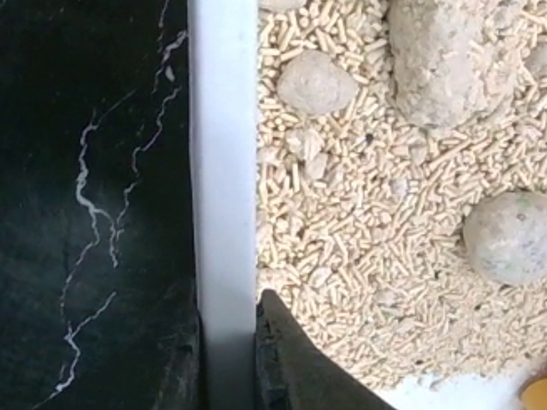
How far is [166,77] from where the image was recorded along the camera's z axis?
18.3 cm

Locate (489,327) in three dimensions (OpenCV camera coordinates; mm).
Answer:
(69, 39, 235)

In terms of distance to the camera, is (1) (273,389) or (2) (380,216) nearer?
(1) (273,389)

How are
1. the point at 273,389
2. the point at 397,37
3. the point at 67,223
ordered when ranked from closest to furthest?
the point at 273,389, the point at 397,37, the point at 67,223

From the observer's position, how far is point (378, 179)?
18.8 centimetres

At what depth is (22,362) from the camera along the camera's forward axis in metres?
0.207

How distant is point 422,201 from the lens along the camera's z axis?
0.197 metres

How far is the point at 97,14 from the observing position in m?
0.173

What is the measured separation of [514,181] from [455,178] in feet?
0.061

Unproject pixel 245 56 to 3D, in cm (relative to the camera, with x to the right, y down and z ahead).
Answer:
(-0.4, -2.0, 10.0)

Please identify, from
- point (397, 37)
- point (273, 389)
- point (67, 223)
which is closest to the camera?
point (273, 389)

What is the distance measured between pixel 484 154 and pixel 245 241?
0.339ft

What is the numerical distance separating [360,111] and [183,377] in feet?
0.319

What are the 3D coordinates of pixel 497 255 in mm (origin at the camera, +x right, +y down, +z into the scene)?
(62, 14, 205)

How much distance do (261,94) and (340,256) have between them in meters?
0.055

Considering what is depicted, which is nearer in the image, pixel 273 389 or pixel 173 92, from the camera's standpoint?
pixel 273 389

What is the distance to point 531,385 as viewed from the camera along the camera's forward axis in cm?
25.1

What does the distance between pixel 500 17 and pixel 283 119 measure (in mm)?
55

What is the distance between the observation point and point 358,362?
0.226 metres

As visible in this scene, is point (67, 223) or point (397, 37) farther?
point (67, 223)

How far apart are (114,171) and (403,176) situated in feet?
0.249

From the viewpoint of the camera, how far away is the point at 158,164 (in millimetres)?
193

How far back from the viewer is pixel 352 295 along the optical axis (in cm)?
20.9
